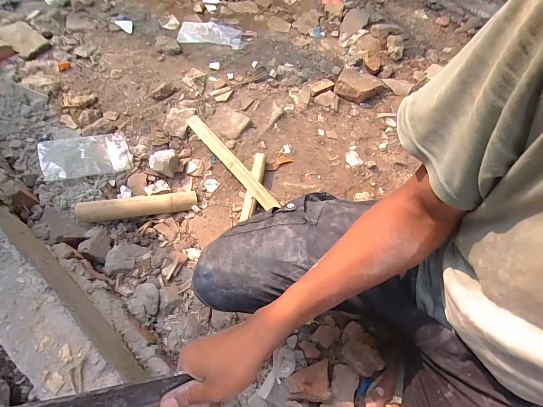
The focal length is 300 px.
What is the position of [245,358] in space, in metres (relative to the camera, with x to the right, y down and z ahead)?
(-0.026, 0.157, 0.303)

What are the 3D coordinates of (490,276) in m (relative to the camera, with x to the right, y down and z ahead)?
(0.217, 0.072, 0.296)

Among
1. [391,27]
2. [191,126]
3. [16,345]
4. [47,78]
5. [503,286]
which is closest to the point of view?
[503,286]

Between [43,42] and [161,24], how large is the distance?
16.83 inches

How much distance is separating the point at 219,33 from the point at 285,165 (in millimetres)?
682

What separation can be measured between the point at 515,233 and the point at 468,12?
150.4 cm

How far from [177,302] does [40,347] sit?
0.309 m

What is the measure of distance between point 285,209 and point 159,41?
99.5 centimetres

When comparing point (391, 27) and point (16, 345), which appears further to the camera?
point (391, 27)

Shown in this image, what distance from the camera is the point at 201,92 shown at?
3.348ft

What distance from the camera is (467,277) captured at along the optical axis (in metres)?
0.362

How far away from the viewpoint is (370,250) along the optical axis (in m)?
0.338

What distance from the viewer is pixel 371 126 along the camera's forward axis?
3.215 ft

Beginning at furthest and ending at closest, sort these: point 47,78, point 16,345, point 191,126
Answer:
point 47,78 > point 191,126 > point 16,345

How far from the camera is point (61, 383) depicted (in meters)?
0.354

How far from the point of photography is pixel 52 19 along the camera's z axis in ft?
3.746

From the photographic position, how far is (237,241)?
0.479 m

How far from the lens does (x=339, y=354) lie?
2.183 feet

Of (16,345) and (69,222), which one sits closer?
(16,345)

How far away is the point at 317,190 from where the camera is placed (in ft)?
2.751

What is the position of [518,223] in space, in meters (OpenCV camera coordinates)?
(0.211, 0.017, 0.255)

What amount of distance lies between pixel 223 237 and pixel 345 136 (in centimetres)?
62.4

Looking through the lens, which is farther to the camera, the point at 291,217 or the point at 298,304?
the point at 291,217
